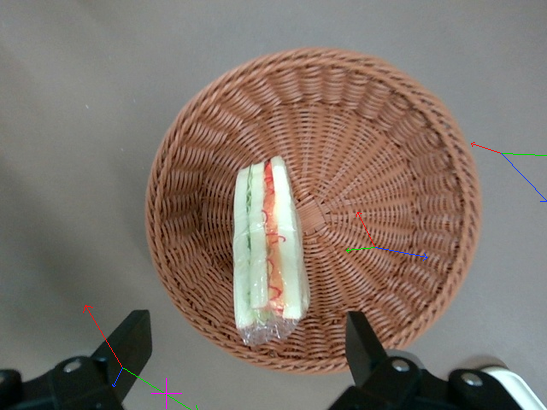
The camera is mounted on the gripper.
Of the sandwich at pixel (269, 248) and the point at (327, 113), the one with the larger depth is the point at (327, 113).
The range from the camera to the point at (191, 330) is 369 millimetres.
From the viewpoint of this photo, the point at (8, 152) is 337 millimetres away.
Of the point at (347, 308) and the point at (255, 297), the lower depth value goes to the point at (255, 297).
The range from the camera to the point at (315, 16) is 311 millimetres.
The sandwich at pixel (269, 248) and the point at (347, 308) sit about 146 millimetres from each other.
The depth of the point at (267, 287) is 237 millimetres.
